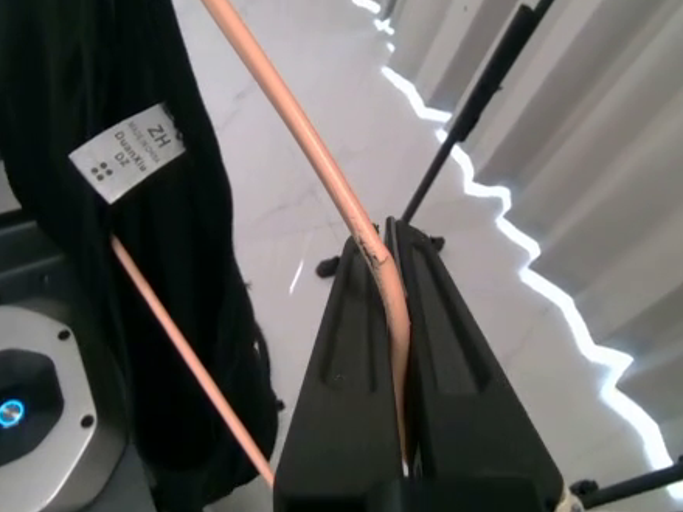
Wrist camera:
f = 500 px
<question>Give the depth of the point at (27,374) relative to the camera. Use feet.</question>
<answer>1.1</answer>
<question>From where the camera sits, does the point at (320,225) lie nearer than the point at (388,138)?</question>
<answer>yes</answer>
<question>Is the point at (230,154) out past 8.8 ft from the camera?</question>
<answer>no</answer>
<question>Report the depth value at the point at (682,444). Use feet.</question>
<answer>3.9</answer>
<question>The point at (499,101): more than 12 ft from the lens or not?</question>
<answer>no</answer>
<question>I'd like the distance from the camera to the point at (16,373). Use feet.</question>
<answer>1.1</answer>
